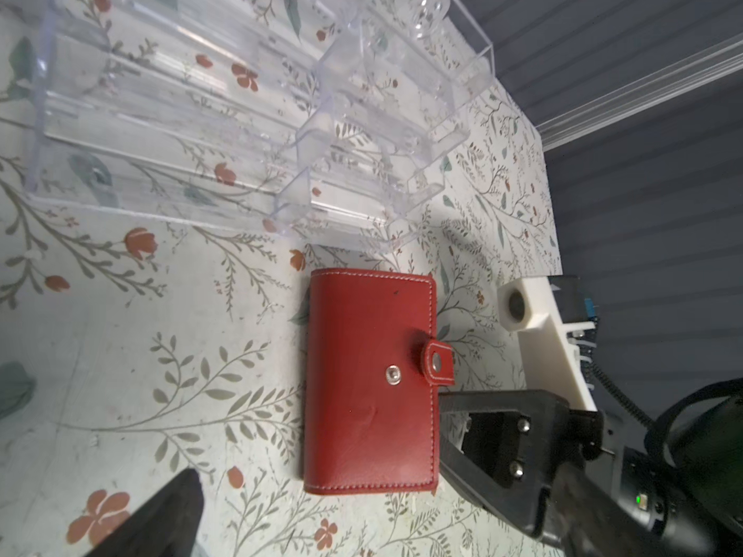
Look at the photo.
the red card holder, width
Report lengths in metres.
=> 0.068
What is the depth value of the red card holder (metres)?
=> 0.181
